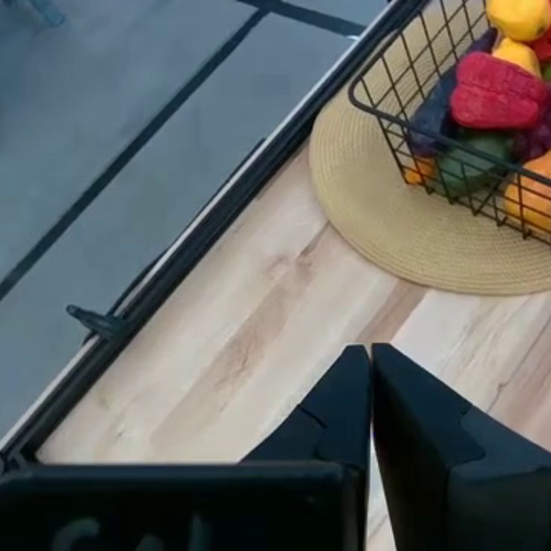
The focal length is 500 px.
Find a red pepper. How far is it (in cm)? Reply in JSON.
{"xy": [501, 94], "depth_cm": 40.5}
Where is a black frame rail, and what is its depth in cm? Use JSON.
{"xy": [14, 456], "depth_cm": 46.9}
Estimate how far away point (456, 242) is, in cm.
46.0
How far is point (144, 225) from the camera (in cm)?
178.6
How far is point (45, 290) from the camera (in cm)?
179.5
